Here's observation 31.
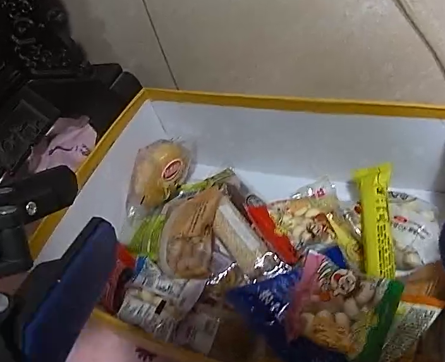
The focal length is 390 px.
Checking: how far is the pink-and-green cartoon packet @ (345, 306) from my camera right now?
244 millimeters

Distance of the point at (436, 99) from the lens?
408 millimeters

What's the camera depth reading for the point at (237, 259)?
337 millimeters

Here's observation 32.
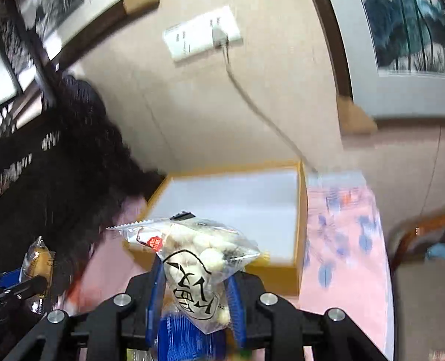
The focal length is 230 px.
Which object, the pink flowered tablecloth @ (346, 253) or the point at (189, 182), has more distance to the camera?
The point at (189, 182)

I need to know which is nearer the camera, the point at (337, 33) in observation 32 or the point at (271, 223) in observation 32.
The point at (337, 33) in observation 32

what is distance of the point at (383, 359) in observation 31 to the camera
235 millimeters

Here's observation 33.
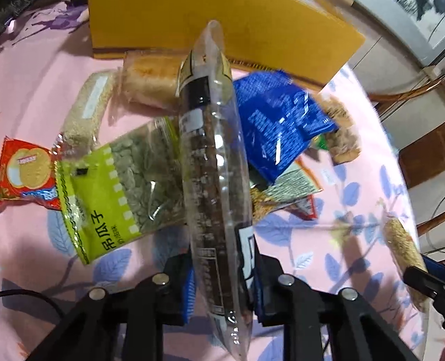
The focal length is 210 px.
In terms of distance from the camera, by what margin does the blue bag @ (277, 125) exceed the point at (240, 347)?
64 millimeters

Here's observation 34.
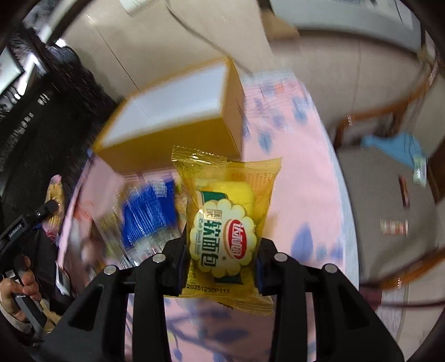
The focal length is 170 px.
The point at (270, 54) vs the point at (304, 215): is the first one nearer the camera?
No

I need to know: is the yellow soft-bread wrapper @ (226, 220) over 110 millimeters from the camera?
No

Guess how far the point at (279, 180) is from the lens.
274 millimeters

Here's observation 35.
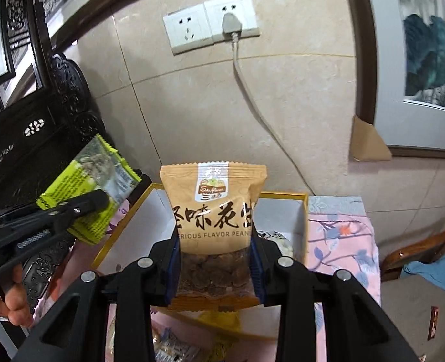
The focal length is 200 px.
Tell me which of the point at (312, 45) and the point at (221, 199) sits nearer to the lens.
The point at (221, 199)

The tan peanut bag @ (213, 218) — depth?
104 millimeters

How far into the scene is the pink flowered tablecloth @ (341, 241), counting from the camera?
346 millimeters

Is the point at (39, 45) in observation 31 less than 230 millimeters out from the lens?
No

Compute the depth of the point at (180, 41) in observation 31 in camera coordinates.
482 millimeters

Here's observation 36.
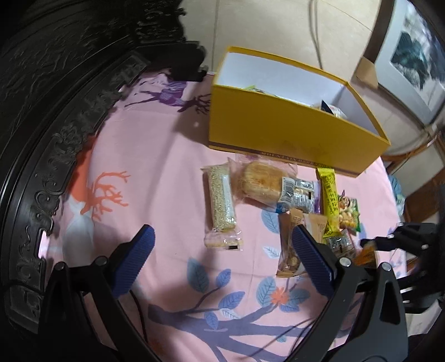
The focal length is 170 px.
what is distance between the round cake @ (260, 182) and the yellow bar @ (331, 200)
128 millimeters

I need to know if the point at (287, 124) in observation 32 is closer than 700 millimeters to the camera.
Yes

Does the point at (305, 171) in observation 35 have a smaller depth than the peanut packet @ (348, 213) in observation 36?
No

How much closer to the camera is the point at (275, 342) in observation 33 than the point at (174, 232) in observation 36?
77 millimeters

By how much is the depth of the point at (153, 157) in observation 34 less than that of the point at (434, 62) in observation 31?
55 millimeters

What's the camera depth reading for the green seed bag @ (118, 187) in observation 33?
129 millimeters

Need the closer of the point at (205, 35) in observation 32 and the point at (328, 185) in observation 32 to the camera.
The point at (205, 35) in observation 32

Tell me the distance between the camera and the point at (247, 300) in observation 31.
261 millimeters

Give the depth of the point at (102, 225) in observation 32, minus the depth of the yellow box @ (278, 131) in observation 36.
351 millimeters

